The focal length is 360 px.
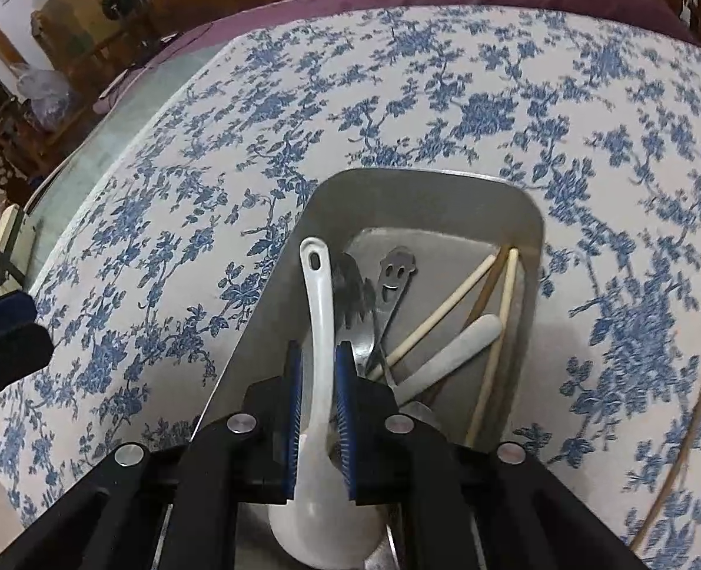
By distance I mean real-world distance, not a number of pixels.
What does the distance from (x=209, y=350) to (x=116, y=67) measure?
66.12 inches

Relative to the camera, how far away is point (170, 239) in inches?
11.81

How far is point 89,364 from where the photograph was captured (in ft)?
0.845

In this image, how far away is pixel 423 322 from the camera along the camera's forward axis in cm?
19.4

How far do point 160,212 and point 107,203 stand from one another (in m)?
0.133

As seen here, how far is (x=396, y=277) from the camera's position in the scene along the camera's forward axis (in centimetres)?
21.1

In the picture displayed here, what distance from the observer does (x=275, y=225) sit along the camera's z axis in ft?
0.880

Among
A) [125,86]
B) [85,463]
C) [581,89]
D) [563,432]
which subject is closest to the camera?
[563,432]

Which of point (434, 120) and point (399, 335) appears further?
point (434, 120)

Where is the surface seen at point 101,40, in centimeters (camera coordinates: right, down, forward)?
(-111.8, -111.6, 108.1)

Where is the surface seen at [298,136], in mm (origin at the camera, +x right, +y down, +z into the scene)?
(-48, -139, 318)

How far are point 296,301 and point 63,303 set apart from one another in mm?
311

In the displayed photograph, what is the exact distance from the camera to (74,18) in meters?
0.941

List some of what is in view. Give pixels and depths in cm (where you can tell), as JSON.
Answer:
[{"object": "metal tray", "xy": [437, 197], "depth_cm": 19.2}, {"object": "brown chopstick", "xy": [695, 421]}, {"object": "large white ladle", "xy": [319, 315], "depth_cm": 13.9}]

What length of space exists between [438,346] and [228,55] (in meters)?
0.581

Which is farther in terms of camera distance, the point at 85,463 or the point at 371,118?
the point at 371,118

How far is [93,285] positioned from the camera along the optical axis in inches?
12.12

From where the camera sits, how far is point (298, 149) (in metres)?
0.307
